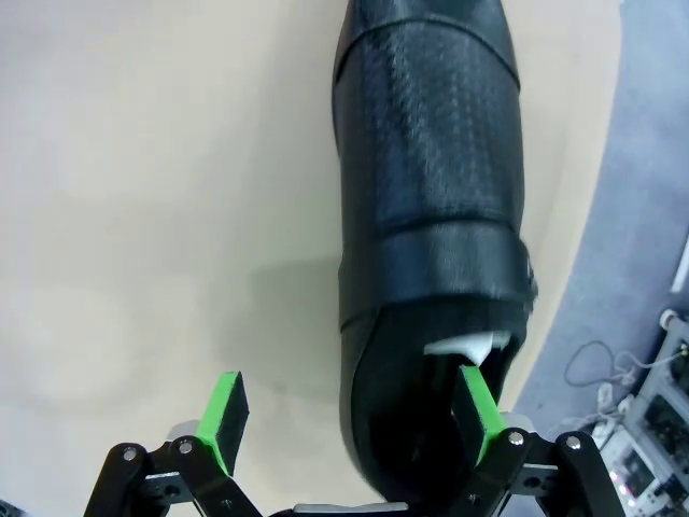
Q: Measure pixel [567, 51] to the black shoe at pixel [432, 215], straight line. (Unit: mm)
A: 145
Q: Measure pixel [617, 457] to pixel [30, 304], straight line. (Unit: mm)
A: 2406
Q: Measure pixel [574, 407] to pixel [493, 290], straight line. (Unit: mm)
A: 1853
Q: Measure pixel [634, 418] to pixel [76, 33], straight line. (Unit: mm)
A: 2278
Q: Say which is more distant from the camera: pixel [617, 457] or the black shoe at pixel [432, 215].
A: pixel [617, 457]
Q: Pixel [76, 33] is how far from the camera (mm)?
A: 145
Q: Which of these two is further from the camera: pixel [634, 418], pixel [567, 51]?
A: pixel [634, 418]
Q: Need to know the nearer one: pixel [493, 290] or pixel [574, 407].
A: pixel [493, 290]
